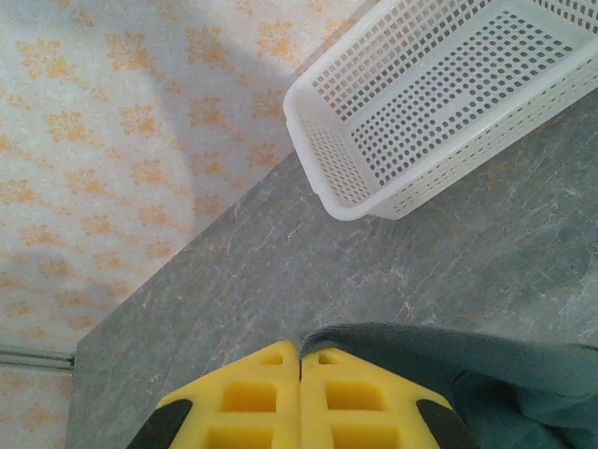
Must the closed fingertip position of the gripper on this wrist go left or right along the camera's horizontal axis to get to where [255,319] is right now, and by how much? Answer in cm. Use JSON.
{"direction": "left", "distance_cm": 6.9}

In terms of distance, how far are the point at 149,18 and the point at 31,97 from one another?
18.4cm

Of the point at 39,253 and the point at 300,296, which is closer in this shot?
the point at 300,296

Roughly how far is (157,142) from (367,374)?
0.55 meters

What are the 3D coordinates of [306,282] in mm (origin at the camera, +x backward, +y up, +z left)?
(-500, -83, -4)

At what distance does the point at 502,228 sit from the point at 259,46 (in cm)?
37.9

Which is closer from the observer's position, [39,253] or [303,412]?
[303,412]

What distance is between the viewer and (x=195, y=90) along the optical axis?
0.51 m

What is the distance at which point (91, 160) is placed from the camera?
1.774ft

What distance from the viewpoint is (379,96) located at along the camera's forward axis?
53.5 cm

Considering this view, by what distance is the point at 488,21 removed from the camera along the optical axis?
1.552 ft

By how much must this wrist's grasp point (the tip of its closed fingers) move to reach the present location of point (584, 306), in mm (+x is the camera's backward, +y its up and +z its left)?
(-211, -36, -237)

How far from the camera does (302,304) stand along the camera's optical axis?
1.604ft

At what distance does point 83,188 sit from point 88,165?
4.8cm

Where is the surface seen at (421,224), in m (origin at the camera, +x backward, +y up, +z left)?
(-0.427, -0.003, -0.139)

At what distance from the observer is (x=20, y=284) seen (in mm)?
674

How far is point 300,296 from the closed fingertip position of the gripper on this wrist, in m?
0.41

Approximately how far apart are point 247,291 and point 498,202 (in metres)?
0.37

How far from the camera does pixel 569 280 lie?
317 mm

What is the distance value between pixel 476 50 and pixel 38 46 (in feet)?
1.75

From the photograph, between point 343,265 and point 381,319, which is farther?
point 343,265

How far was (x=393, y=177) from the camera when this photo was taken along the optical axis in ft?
1.54

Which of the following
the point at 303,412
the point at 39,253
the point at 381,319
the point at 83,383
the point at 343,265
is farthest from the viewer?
the point at 83,383

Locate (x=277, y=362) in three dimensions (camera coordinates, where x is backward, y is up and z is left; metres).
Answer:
(-0.080, -0.031, 0.006)

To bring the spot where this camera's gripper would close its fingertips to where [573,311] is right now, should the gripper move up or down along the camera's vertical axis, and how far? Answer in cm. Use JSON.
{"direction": "down", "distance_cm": 4.1}

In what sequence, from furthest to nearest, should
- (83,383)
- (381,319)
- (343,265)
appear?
(83,383) → (343,265) → (381,319)

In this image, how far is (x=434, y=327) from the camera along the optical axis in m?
0.36
